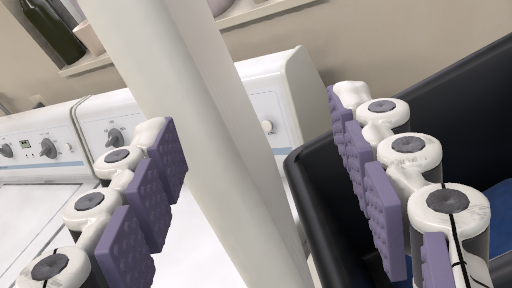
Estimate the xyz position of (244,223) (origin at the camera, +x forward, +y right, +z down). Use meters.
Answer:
(0.255, -0.006, 0.044)

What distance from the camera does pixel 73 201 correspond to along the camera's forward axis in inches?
4.75

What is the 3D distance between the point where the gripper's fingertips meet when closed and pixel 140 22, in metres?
0.08

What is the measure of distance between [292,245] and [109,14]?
0.671 ft

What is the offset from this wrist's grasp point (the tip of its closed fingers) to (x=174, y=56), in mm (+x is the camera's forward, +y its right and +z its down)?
(54, -35, -41)

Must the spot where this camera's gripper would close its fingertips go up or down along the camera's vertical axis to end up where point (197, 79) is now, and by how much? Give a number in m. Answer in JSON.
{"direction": "up", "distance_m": 0.033}

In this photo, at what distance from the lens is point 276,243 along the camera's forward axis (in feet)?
0.89

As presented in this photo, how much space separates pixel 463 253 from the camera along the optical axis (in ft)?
0.26

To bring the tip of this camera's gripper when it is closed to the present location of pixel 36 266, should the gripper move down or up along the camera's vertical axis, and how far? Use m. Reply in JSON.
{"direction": "down", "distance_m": 0.023}

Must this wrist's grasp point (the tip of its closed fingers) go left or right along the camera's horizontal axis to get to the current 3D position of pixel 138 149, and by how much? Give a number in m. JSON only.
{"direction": "left", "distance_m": 0.035}

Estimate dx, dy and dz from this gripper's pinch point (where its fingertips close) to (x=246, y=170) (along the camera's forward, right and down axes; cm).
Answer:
(9.9, -0.5, 1.1)

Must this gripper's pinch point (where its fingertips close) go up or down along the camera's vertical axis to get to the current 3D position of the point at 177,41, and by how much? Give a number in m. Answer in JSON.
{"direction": "up", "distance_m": 0.048}

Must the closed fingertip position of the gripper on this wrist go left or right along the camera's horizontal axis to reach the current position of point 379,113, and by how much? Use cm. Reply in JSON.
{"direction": "right", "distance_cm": 3.5}

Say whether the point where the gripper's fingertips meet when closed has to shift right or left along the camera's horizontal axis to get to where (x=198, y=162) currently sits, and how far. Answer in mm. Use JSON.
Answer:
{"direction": "left", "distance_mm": 28}

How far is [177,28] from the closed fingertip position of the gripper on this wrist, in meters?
0.09

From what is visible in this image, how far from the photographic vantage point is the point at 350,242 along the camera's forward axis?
0.62 metres

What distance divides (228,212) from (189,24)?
10.3cm

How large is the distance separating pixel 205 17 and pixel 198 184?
178 millimetres

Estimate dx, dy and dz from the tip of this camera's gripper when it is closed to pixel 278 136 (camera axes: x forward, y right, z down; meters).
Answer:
(0.683, 0.041, -0.016)

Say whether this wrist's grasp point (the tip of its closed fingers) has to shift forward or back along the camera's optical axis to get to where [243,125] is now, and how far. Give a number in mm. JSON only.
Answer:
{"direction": "forward", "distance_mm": 174}
